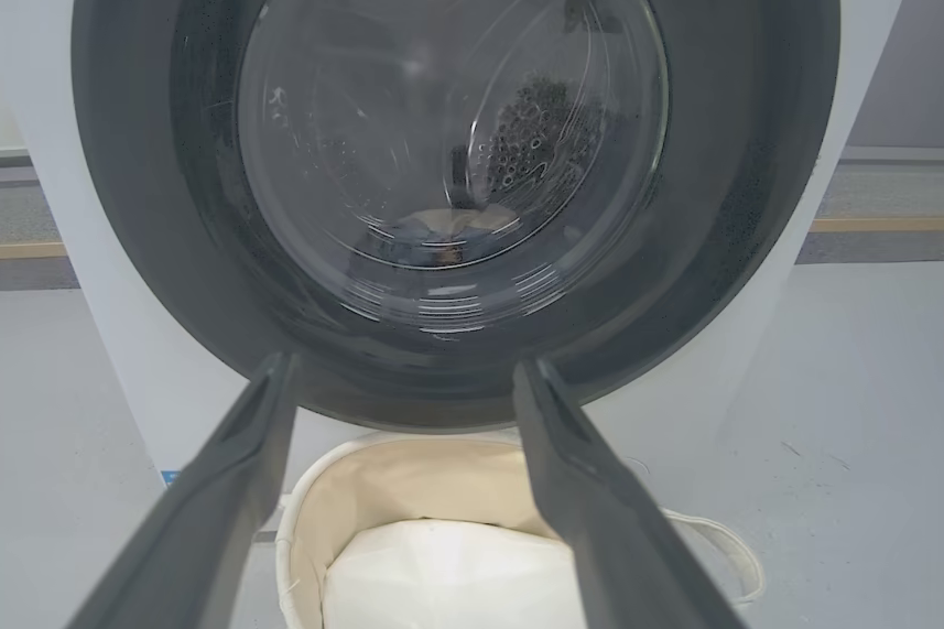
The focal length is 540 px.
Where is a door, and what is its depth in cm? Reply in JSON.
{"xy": [407, 364], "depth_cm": 44.8}
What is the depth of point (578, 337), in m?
0.442
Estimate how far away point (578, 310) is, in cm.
43.7
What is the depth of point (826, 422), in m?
0.816
